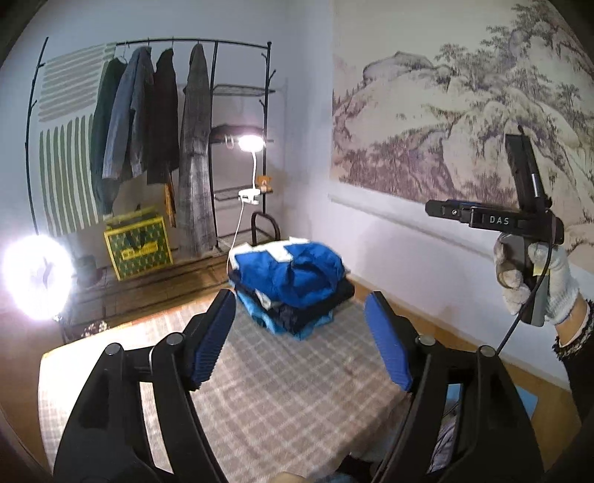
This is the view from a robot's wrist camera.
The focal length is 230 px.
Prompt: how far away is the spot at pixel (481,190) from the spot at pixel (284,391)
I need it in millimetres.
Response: They're about 999 millimetres apart.

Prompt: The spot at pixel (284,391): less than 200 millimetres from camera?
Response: no

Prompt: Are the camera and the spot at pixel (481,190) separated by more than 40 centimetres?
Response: yes

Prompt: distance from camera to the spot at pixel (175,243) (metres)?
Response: Roughly 1.142 metres from the viewpoint.

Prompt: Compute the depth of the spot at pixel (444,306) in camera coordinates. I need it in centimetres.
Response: Depth: 93.3 centimetres.

